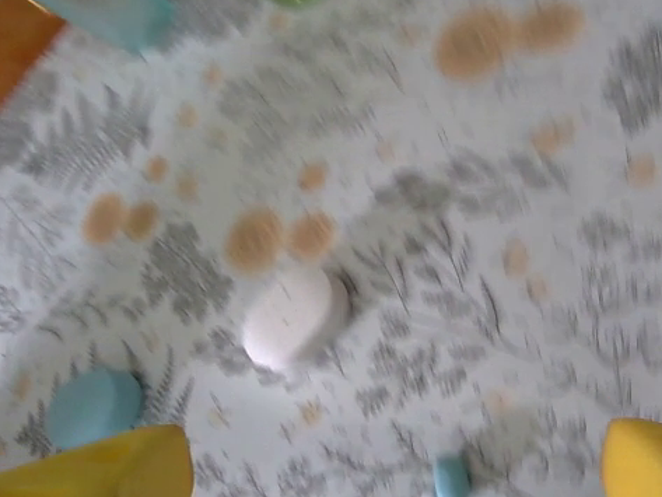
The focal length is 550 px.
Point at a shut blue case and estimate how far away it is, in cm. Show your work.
Position in the image: (93, 406)
Edge pixels: (44, 421), (141, 389)
Apparent size = sqrt((141 - 44)^2 + (421 - 389)^2) = 102 px
Real size ≈ 6.3 cm
Depth = focal length * real size / apparent size = 550 * 6.3 / 102 = 34.0 cm
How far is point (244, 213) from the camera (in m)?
0.34
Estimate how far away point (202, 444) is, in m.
0.31
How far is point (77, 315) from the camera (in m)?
0.39
